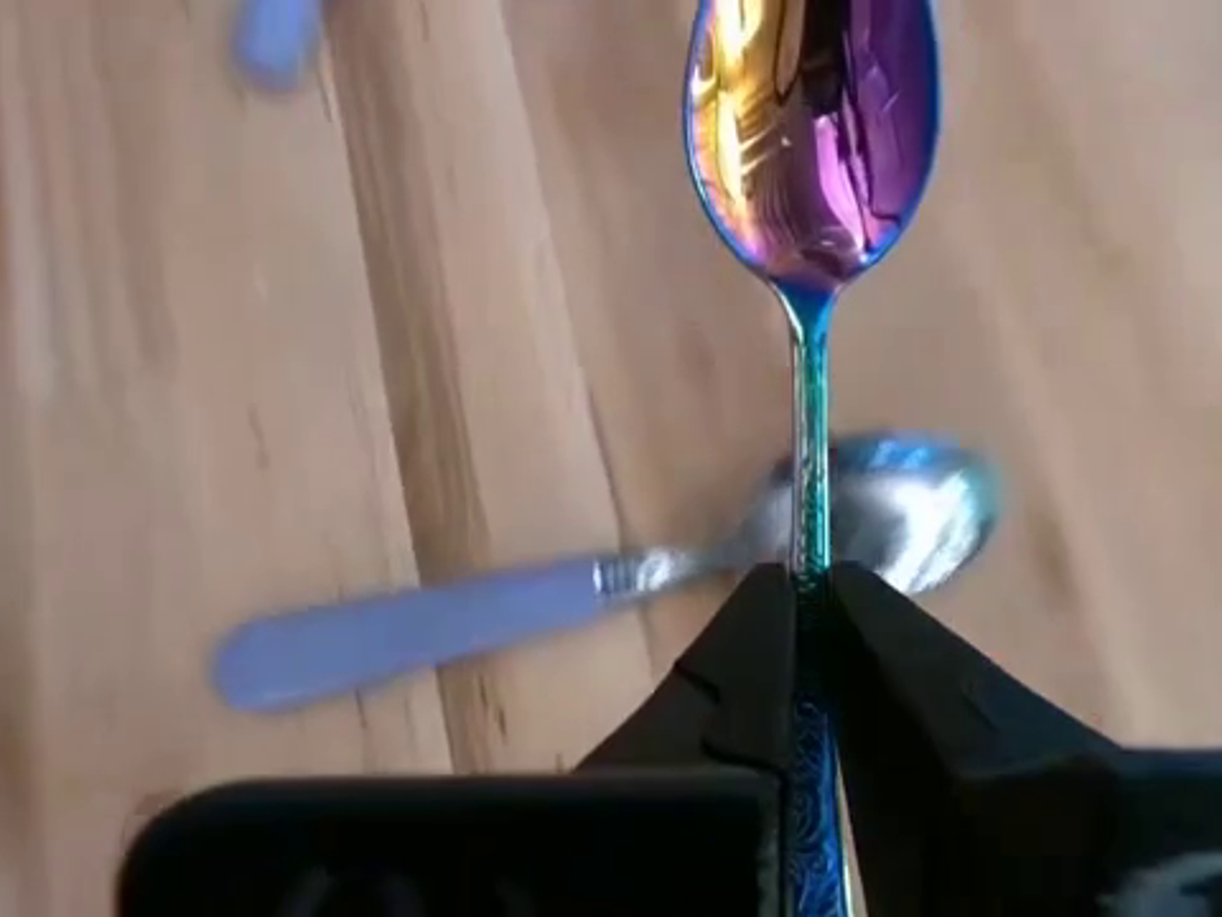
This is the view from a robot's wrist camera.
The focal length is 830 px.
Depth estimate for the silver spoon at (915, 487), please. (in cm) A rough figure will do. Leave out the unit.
17
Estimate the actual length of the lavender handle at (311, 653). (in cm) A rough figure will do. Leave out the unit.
8
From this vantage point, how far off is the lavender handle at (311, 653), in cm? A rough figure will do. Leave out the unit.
17
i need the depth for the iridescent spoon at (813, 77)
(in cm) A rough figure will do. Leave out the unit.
11
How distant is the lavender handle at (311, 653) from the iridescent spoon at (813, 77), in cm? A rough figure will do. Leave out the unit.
15
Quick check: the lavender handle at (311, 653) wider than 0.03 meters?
no
